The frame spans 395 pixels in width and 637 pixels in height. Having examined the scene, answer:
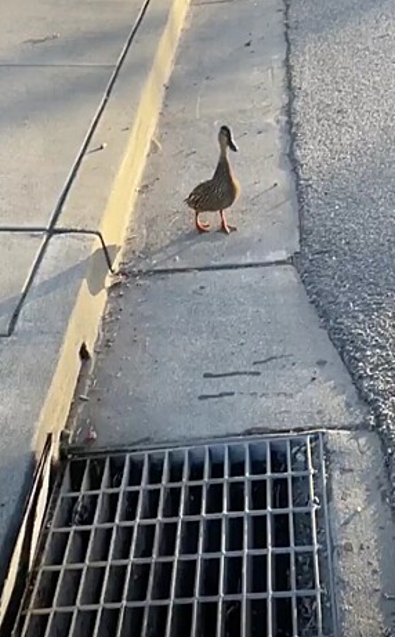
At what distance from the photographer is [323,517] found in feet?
9.35

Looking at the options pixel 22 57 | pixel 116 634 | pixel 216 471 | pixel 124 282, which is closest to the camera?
pixel 116 634

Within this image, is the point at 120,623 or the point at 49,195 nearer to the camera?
the point at 120,623

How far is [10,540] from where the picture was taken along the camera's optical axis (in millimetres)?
2629

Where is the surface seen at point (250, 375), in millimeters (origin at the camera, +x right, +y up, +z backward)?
(179, -191, -3409)

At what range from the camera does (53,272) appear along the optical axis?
12.2 ft

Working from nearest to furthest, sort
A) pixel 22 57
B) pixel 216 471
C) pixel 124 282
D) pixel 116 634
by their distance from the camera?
1. pixel 116 634
2. pixel 216 471
3. pixel 124 282
4. pixel 22 57

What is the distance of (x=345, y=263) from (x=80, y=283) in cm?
107

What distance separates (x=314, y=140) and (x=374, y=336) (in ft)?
5.91

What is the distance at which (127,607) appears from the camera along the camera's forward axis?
2667 mm

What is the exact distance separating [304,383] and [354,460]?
41cm

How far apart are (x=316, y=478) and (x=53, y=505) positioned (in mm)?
776

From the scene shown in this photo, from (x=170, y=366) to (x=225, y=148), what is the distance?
1190 mm

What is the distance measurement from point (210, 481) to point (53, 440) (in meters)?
0.50

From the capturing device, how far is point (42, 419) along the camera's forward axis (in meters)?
3.03

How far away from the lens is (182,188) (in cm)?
471

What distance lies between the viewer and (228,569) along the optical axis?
2.81 meters

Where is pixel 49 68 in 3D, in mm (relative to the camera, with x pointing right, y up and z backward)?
(-847, 1425, -5696)

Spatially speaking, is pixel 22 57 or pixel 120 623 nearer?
pixel 120 623

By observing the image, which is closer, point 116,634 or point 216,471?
point 116,634

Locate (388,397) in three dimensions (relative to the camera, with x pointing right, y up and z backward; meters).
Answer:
(0.61, -0.25, -3.24)

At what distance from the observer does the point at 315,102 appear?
18.0 feet

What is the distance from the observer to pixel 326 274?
393 centimetres
